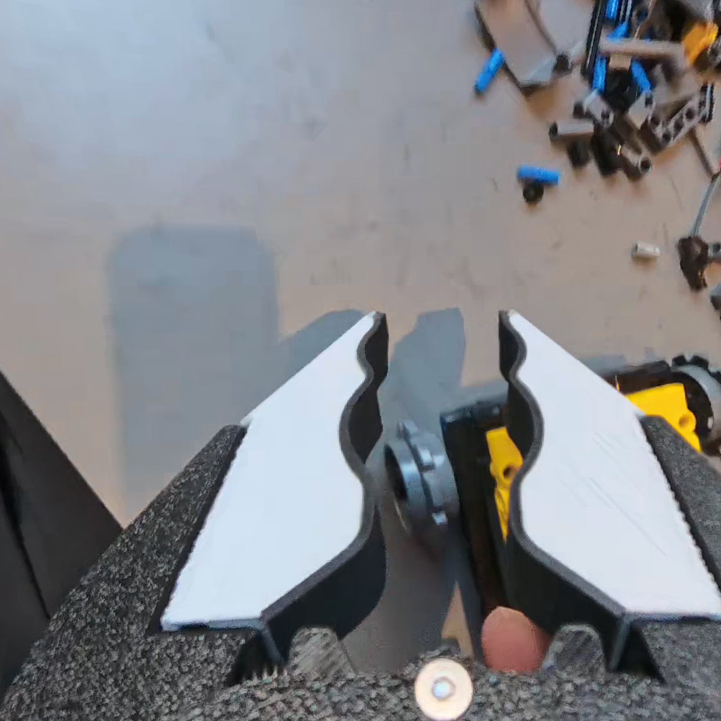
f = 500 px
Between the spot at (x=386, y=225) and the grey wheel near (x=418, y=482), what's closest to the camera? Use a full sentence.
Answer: Between the spot at (x=386, y=225) and the grey wheel near (x=418, y=482), the one more in the foreground is the grey wheel near (x=418, y=482).
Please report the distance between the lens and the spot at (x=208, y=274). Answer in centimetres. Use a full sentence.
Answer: In this image, the depth of the spot at (x=208, y=274) is roughly 17.5 cm.
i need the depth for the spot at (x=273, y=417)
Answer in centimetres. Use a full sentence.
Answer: The camera is separated from the spot at (x=273, y=417) by 9.9 cm.
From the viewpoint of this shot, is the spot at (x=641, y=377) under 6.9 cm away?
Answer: no
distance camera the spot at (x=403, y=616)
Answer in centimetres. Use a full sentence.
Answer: The spot at (x=403, y=616) has a depth from the camera of 17.6 cm.
